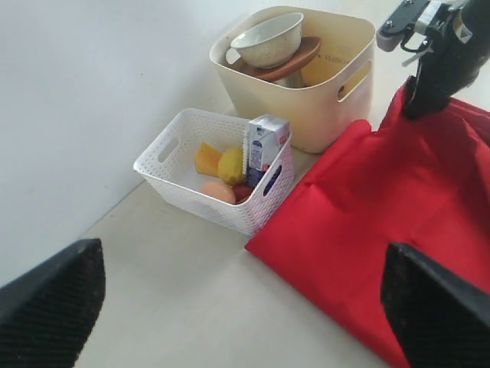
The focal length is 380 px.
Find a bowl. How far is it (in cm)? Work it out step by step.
Position in the image: (271, 42)
Edge pixels: (242, 58), (301, 28)
Apparent size = √((301 - 242)² + (58 - 28)²) = 66 px
Real size ≈ 10.5 cm
Distance = focal length · real size / apparent size = 380 · 10.5 / 66 = 60.5 cm
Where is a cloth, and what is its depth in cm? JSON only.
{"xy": [409, 182], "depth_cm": 50.9}
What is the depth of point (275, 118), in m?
0.528
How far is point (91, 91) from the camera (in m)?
0.552
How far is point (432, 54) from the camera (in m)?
0.436
